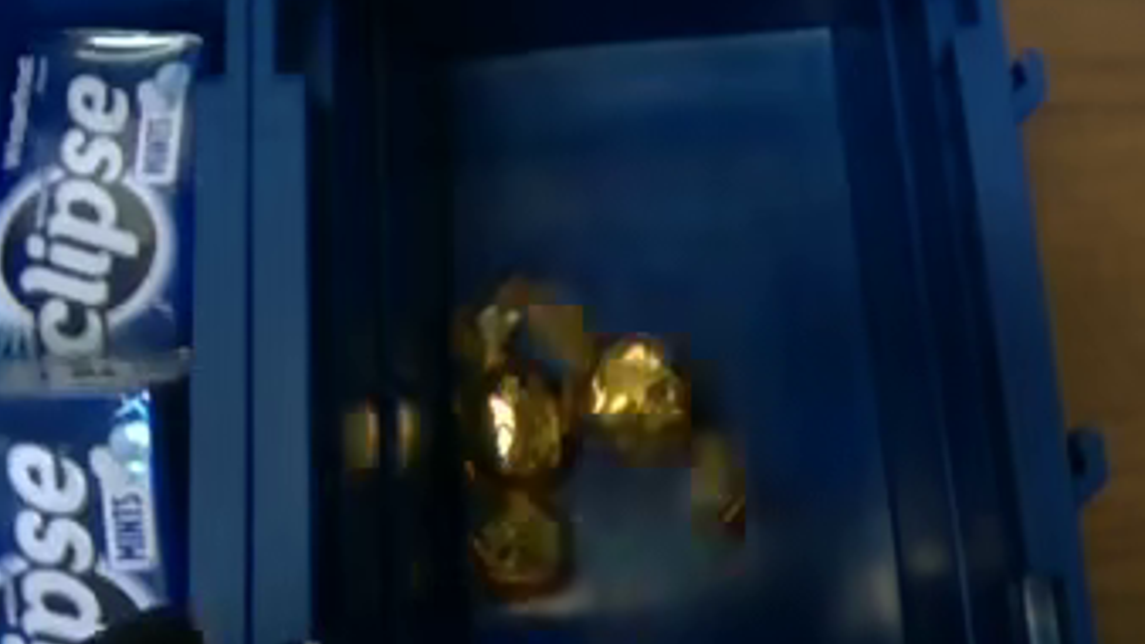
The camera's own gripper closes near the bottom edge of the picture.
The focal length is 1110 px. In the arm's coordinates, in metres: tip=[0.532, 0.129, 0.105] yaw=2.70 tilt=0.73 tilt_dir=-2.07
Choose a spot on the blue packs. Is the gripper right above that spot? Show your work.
Blue packs: pixel (66, 235)
Spot straight below the gripper: (713, 577)
Offset right in the picture: about -0.112 m
Offset up in the picture: about 0.054 m
Picture right, in the arm's axes = (cos(yaw), sin(yaw)) = (cos(2.70), sin(2.70)) = (-0.904, 0.427)
Picture up, in the arm's axes = (-sin(yaw), cos(yaw)) = (-0.427, -0.904)
Move = offset right * picture right + offset up * picture up = -0.112 * (-0.904, 0.427) + 0.054 * (-0.427, -0.904) = (0.078, -0.097) m
Target = tip + move = (0.532, 0.129) + (0.078, -0.097) = (0.610, 0.032) m
Distance to move = sqrt(0.078^2 + (-0.097)^2) = 0.124 m
Lined up (within 0.02 m)? 0.124 >= 0.02, so no
